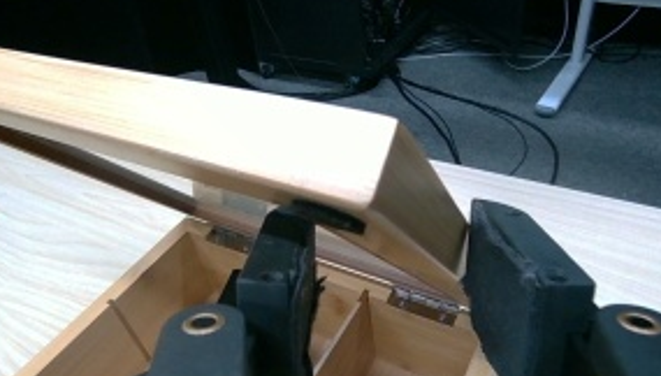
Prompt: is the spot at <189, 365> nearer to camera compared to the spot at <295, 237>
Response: Yes.

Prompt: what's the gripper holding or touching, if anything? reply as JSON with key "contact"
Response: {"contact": "lid of a wooden box"}

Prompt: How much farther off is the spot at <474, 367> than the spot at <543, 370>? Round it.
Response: ~6 inches.

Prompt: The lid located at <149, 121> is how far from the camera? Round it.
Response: ~3 inches.

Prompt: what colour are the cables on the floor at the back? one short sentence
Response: Most of them are black.

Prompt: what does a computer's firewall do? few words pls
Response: Filters network traffic

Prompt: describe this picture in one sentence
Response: A black two-fingered gripper is at the partly open, hinged lid of a light wooden box with compartments, on a pale table with cables on the floor behind.

